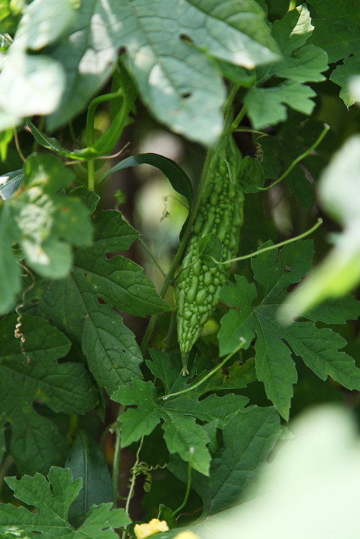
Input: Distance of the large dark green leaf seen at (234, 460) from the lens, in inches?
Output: 23.4 inches or so.
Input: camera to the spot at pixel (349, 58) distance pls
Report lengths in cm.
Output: Roughly 61.4 centimetres.
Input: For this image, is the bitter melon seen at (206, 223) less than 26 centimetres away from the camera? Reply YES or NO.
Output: NO
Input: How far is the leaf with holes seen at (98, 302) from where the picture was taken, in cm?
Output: It's roughly 66.0 centimetres from the lens.
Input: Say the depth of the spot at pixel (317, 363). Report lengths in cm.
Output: Somewhere near 61.0 centimetres.
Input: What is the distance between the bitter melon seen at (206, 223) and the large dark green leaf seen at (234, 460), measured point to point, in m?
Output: It comes to 0.195 metres.
